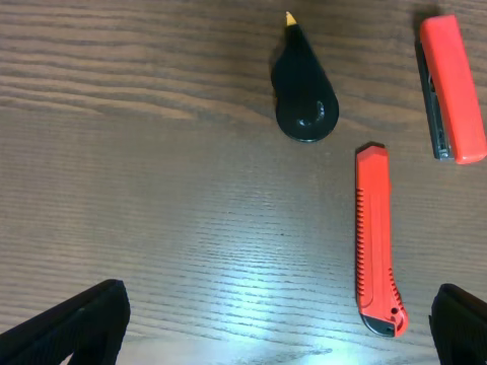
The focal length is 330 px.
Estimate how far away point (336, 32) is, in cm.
25.4
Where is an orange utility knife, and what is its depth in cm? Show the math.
Position in the image: (377, 238)
Endpoints: (362, 146), (385, 335)
Apparent size = √((385 − 362)² + (335 − 146)²) = 190 px
Actual size ≈ 14.9 cm
Depth = focal length × actual size / apparent size = 330 × 14.9 / 190 = 25.9 cm
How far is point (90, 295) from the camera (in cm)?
8.1
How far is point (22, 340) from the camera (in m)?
0.060
